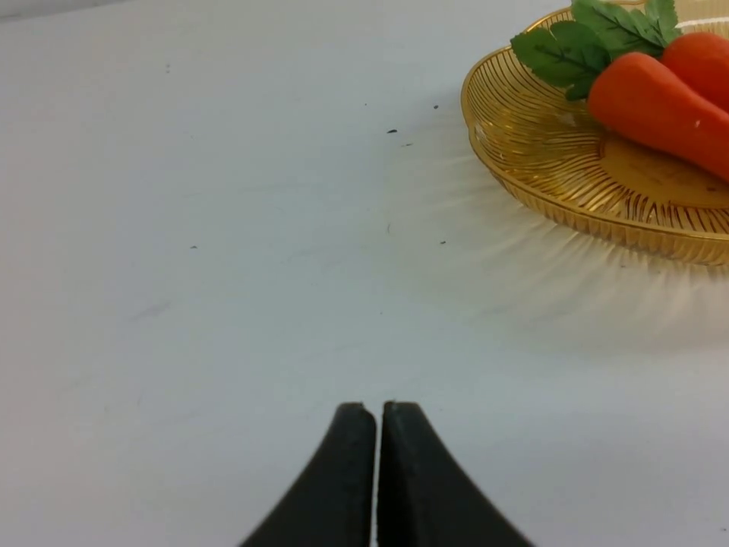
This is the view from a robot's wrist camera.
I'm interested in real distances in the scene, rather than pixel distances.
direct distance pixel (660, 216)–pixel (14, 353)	31.7cm.
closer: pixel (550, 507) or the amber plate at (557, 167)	Pixel (550, 507).
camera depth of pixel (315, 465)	9.2cm.
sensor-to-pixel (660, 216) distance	33.7cm.
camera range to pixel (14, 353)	32.6cm.
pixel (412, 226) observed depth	36.2cm.
